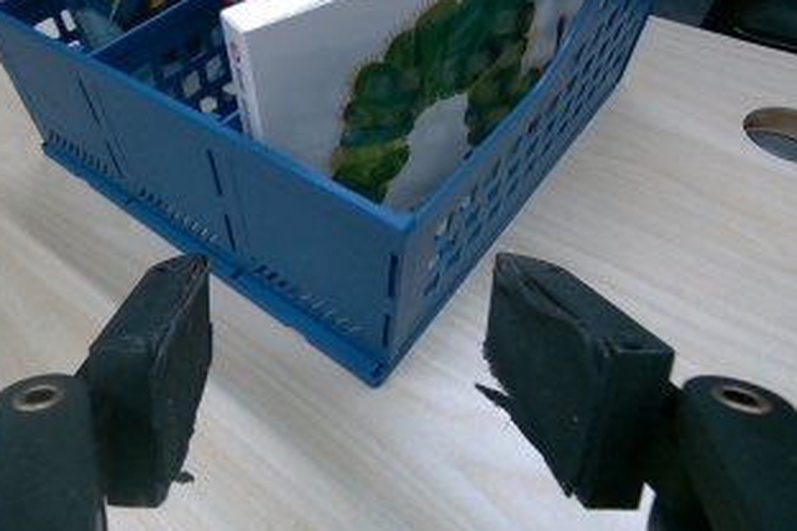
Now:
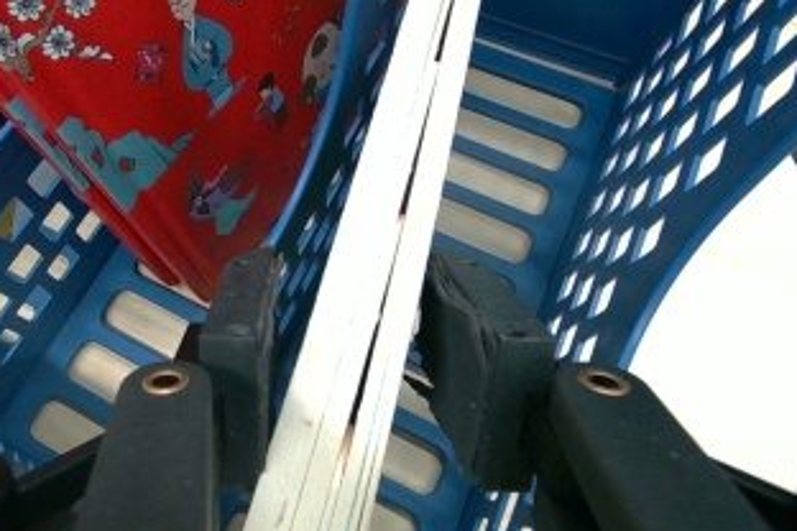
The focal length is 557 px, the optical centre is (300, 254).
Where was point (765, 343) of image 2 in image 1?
[701, 231]
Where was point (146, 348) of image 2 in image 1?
hidden
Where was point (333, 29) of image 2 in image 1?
out of view
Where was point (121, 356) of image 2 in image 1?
hidden
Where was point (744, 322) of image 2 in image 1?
[687, 218]
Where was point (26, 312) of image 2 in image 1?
hidden
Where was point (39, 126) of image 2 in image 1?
out of view
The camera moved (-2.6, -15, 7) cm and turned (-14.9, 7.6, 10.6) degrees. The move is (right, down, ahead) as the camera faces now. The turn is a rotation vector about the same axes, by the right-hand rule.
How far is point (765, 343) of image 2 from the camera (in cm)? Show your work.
Same point in image 1: (701, 231)
Lens distortion: small
Without the rotation = (701, 231) rotated by (14.9, -7.6, -10.6) degrees = (594, 23)
Parallax in y = 23 − 343 = -320 px
Pixels from centre = 23 − 254 = -231 px
Depth = (focal length × move down − pixels from centre × move ahead) / parallax = (557 × (-15) − (-231) × 7) / (-320) = (-8355 − (-1617)) / (-320) = -6738 / (-320) = 21.1 cm
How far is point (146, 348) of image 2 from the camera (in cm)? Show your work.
Same point in image 1: hidden, so can't triangulate
Depth ≈ 21.5 cm
